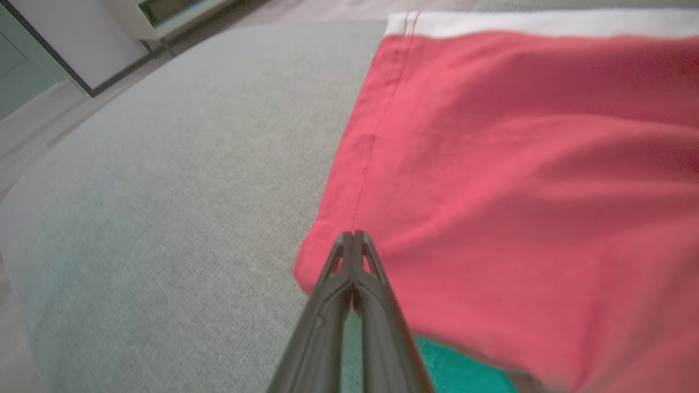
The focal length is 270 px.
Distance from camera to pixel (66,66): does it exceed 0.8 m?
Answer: yes
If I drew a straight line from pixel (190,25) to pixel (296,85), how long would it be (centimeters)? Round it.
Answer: 205 cm
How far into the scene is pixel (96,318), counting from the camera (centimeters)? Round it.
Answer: 17 cm
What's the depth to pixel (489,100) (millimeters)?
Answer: 112 mm
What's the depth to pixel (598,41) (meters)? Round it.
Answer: 0.10 m
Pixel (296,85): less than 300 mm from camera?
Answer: yes
